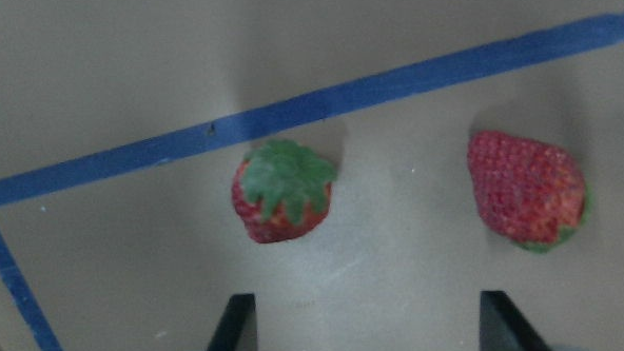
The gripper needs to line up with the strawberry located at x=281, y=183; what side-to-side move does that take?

26 mm to the left or so.

